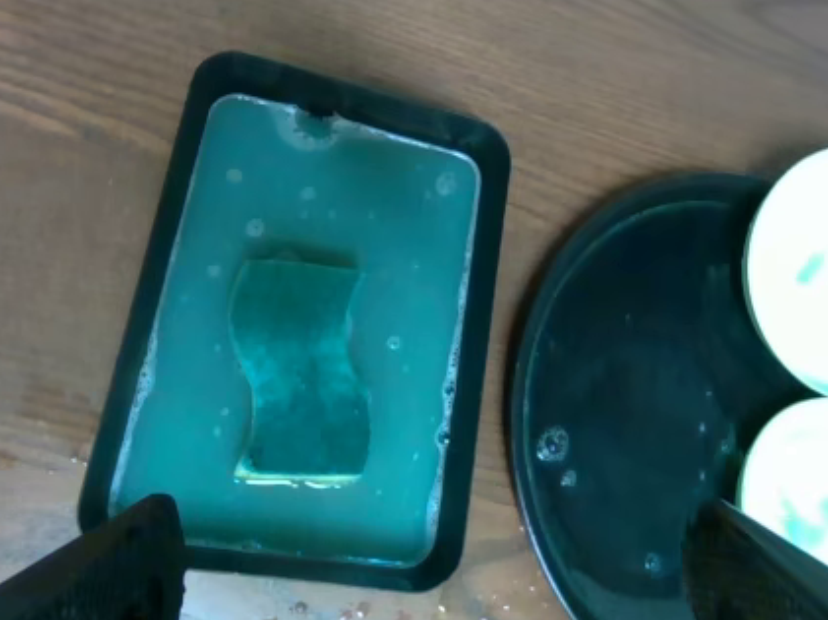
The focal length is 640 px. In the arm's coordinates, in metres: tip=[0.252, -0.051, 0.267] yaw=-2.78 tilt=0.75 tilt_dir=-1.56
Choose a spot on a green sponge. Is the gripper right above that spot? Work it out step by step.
Green sponge: at (294, 296)
Where the gripper would land: (283, 479)
Gap right in the picture ≈ -0.001 m
Gap up in the picture ≈ 0.100 m
Picture right, in the arm's axes = (cos(yaw), sin(yaw)) = (cos(-2.78), sin(-2.78)) = (-0.935, -0.354)
Picture up, in the arm's axes = (-sin(yaw), cos(yaw)) = (0.354, -0.935)
Move = gap right * picture right + gap up * picture up = -0.001 * (-0.935, -0.354) + 0.100 * (0.354, -0.935) = (0.036, -0.093) m
Target = tip + move = (0.252, -0.051) + (0.036, -0.093) = (0.288, -0.144) m
Distance to move = sqrt(0.036^2 + (-0.093)^2) = 0.100 m
Lined up (within 0.02 m)? 0.100 >= 0.02, so no
